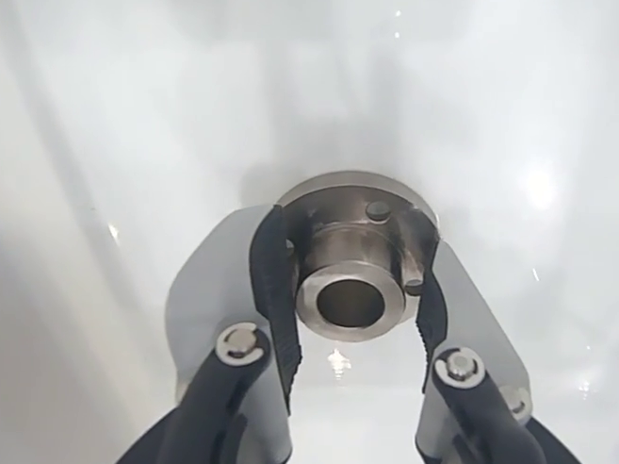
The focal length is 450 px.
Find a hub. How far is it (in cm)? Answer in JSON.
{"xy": [350, 298], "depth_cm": 12.4}
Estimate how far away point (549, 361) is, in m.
0.164
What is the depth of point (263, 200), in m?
0.128
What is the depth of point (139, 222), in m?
0.135
